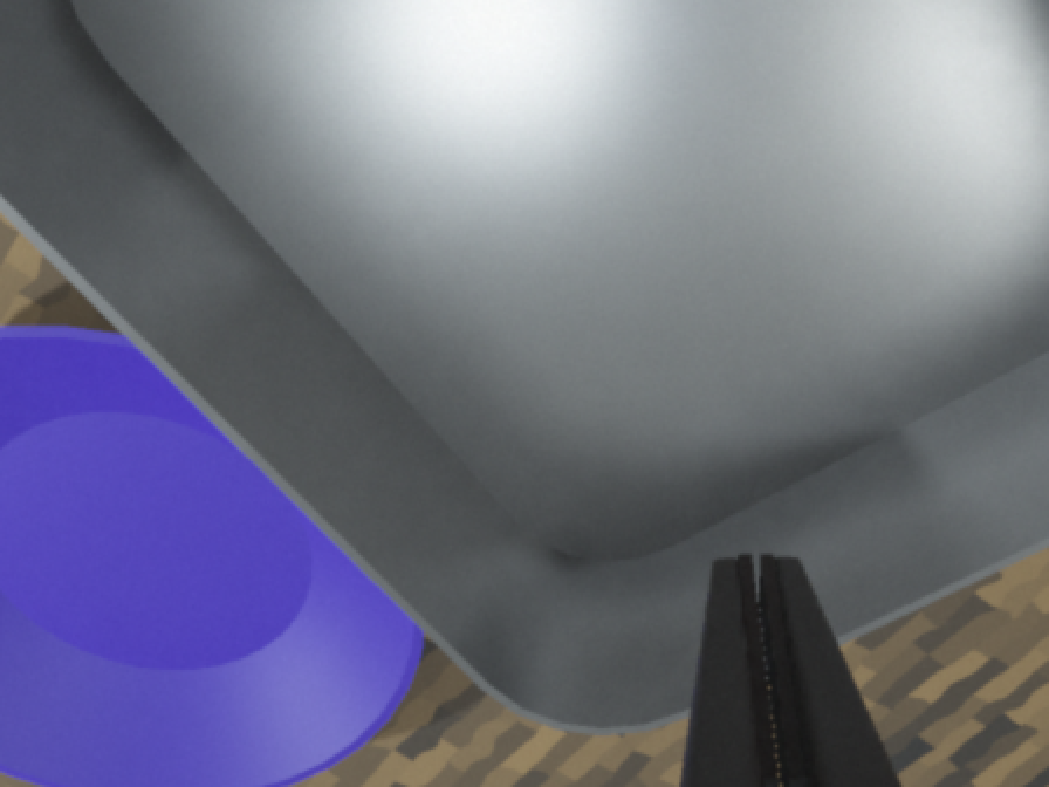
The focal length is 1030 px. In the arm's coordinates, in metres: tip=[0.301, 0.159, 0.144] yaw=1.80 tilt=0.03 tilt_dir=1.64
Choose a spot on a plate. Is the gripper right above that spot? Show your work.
Plate: pixel (127, 584)
Where the gripper would land: (693, 206)
Gap right in the picture ~ -0.174 m
Gap up in the picture ~ -0.115 m
Picture right, in the arm's axes = (cos(yaw), sin(yaw)) = (cos(1.80), sin(1.80)) = (-0.227, 0.974)
Picture up, in the arm's axes = (-sin(yaw), cos(yaw)) = (-0.974, -0.227)
Move = gap right * picture right + gap up * picture up = -0.174 * (-0.227, 0.974) + (-0.115) * (-0.974, -0.227) = (0.152, -0.143) m
New position = tip + move = (0.301, 0.159) + (0.152, -0.143) = (0.453, 0.016) m
Distance to move = sqrt(0.152**2 + (-0.143)**2) = 0.209 m
Lined up (within 0.02 m)? 0.209 >= 0.02, so no
